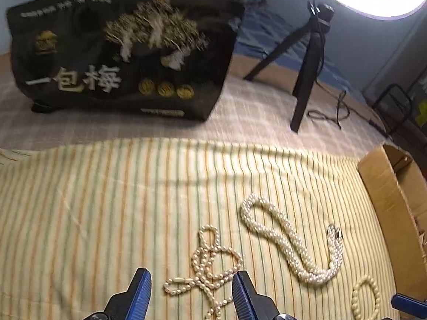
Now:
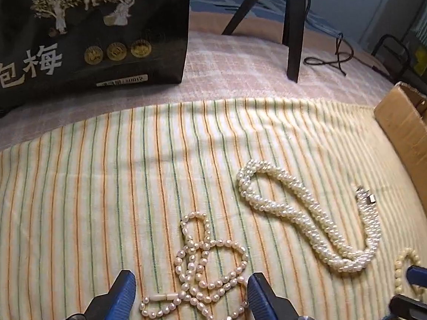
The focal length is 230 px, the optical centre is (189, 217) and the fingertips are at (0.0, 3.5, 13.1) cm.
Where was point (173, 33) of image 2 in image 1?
[212, 84]
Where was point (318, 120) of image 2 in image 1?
[307, 168]
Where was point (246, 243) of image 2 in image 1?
[242, 252]
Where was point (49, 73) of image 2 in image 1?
[106, 90]
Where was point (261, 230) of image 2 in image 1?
[252, 245]
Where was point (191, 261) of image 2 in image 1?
[203, 258]
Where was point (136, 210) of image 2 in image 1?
[168, 217]
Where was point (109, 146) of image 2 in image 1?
[151, 165]
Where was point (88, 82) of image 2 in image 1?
[135, 105]
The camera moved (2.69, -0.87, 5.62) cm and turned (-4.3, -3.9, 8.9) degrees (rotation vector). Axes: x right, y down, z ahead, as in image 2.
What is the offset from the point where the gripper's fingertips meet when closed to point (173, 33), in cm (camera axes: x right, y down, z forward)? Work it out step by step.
Match in image 1: (212, 84)
Lens distortion: too large to triangulate
Depth by eye: about 13.8 cm
Right of the camera: about -1.3 cm
Down from the camera: about -14.5 cm
From the fingertips = (right, down, depth) - fingertips = (-1.3, -14.5, 13.8) - (0.0, 3.5, 13.1) = (-1.3, -18.0, 0.7) cm
If I closed now, would that point be between the fingertips? no
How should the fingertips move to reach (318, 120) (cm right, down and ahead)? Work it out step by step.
Match in image 1: (307, 168)
Lens distortion: too large to triangulate
Depth by eye: about 18.1 cm
Right of the camera: about 12.4 cm
Down from the camera: about -9.3 cm
From the fingertips = (right, down, depth) - fingertips = (12.4, -9.3, 18.1) - (0.0, 3.5, 13.1) = (12.4, -12.8, 5.0) cm
If I closed now, would that point be between the fingertips? no
